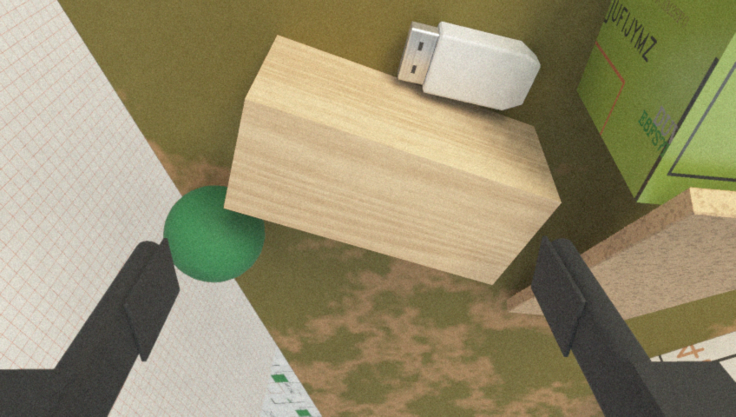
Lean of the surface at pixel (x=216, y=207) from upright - 12°
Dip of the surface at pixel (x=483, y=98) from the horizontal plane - 0°
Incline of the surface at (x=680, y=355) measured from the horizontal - 90°
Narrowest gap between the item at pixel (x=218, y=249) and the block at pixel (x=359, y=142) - 0.8 inches
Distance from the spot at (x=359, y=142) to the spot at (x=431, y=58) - 1.6 inches
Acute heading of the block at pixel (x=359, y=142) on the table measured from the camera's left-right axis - 19°
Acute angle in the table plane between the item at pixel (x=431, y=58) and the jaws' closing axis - 12°
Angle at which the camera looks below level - 48°
